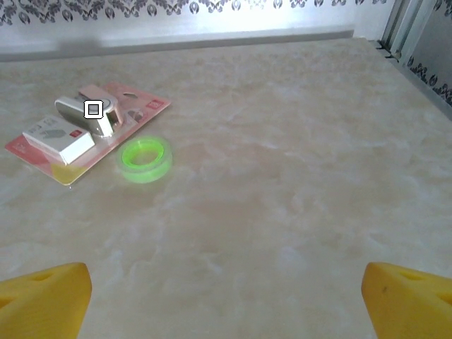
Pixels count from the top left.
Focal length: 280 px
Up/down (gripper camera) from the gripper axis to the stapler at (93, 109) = up
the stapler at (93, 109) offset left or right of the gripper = 12 cm to the left
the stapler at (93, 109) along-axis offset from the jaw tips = 18 cm
